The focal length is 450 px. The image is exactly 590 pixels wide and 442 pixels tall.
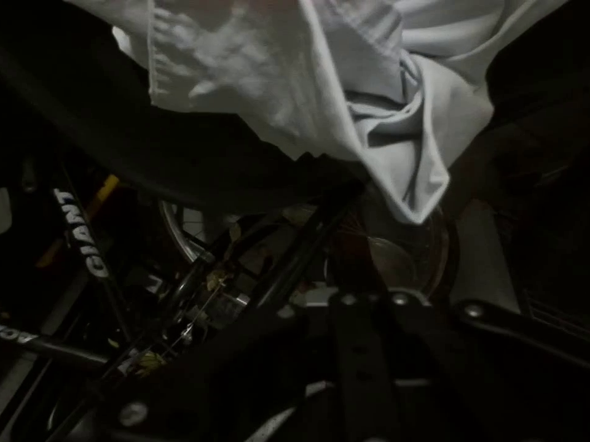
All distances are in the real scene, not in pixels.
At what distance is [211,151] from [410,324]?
22.2 cm

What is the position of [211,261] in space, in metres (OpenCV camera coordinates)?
(-0.133, 0.064, 0.706)

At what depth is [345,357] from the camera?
94mm

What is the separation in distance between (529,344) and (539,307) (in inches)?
29.24

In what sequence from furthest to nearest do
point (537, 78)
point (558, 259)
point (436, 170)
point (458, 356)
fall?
1. point (558, 259)
2. point (537, 78)
3. point (436, 170)
4. point (458, 356)

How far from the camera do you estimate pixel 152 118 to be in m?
0.296

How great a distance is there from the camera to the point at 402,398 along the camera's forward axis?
0.088 metres

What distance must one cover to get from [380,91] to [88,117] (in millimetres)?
213

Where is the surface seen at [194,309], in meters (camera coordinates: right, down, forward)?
(-0.152, 0.133, 0.672)

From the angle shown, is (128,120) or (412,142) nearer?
(412,142)

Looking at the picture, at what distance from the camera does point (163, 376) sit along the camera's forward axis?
0.094 metres

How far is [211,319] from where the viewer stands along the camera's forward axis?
0.683 meters

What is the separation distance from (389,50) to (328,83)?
5.7 cm

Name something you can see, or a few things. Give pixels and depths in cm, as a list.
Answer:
- bicycle (111, 295): 67.4 cm

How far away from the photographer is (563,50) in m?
0.213

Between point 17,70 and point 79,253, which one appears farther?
point 79,253

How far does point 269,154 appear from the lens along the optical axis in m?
0.299

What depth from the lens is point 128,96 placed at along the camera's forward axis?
0.289 meters
